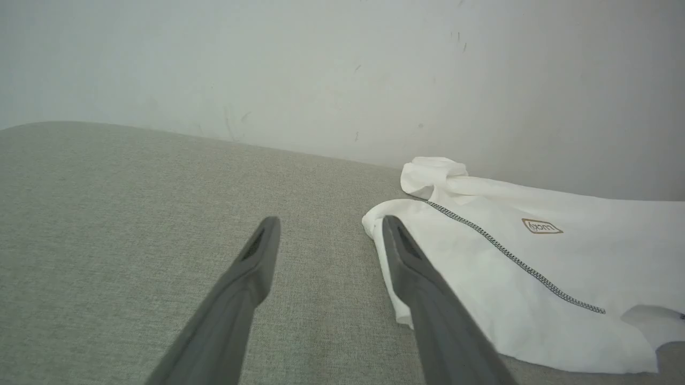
Does the camera see the garment located at (x=535, y=278) from a shorter distance than the point at (x=396, y=357)? Yes or no? -> no
What's the 3D distance the garment located at (x=535, y=278) to the point at (x=328, y=323)? -> 18.9 cm
Work out how far the point at (x=396, y=357) is from the point at (x=177, y=68). -> 55.4 cm
please estimate depth for the point at (x=112, y=229) -> 20.5 cm
